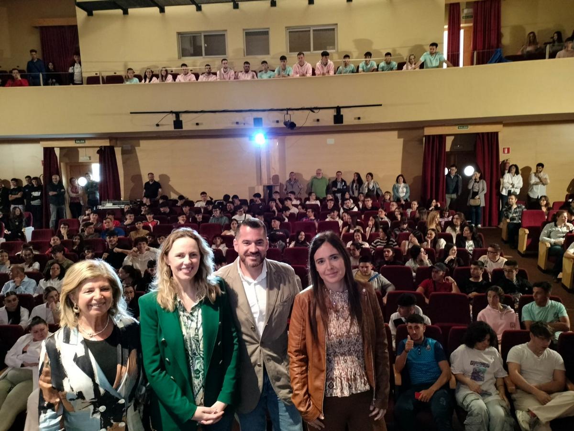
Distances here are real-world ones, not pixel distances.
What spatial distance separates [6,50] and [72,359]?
1376cm

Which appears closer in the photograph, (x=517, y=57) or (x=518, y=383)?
(x=518, y=383)

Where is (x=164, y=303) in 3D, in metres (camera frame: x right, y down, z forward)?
(-0.53, 0.38, 1.81)

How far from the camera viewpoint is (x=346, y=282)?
1872mm

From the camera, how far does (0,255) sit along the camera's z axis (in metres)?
5.73

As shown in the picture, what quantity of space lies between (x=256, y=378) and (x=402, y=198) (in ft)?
28.0

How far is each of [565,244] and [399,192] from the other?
4138 mm

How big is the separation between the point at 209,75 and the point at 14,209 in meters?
5.23

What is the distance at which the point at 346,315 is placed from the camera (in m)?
1.85

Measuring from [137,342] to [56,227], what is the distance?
9750 millimetres

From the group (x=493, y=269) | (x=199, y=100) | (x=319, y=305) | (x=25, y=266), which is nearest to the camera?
(x=319, y=305)

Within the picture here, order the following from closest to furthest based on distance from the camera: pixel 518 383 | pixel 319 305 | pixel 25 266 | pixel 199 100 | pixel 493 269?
pixel 319 305 < pixel 518 383 < pixel 493 269 < pixel 25 266 < pixel 199 100

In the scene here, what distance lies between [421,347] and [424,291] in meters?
1.74

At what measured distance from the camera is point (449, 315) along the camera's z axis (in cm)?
410

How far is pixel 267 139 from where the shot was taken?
35.8ft

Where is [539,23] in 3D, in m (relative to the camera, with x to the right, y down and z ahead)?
(6.49, -4.94, 10.71)

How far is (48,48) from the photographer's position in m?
12.2

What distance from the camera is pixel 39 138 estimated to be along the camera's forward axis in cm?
1099

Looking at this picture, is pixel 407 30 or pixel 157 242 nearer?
pixel 157 242

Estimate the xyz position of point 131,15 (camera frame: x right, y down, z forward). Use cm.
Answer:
(-401, -516, 1075)

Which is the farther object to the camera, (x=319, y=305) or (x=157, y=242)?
(x=157, y=242)

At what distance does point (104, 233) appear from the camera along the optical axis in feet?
23.6

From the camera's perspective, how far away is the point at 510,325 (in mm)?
3752
